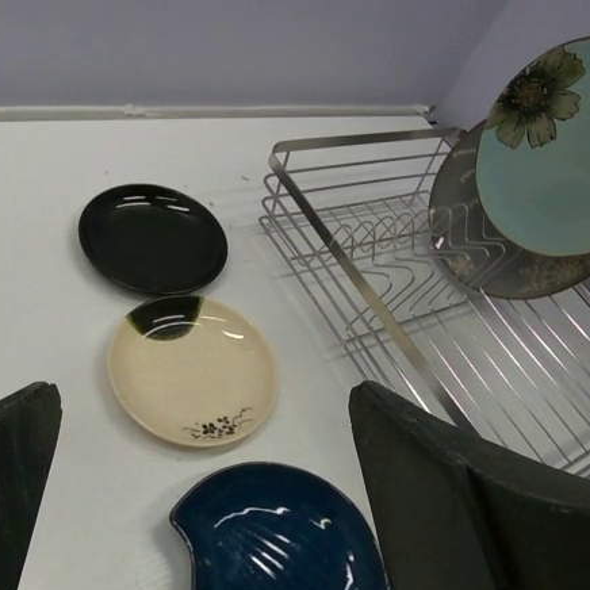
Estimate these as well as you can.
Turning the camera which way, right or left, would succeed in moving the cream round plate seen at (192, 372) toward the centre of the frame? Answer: left
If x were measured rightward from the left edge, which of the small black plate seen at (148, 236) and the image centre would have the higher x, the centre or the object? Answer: the centre
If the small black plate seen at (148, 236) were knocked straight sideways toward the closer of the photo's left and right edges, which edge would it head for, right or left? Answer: left
